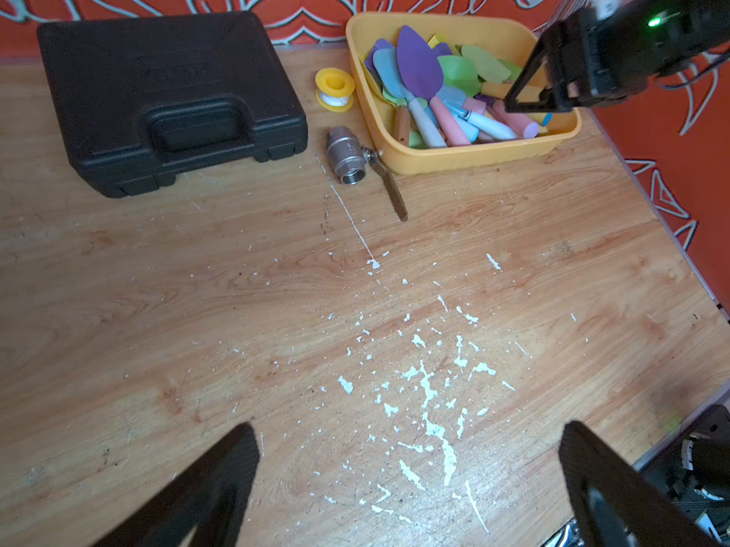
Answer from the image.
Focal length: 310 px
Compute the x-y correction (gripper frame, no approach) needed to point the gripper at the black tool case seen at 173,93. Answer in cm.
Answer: 25.8 cm left, 9.1 cm up
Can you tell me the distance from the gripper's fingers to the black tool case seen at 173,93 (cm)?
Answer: 42.2 cm
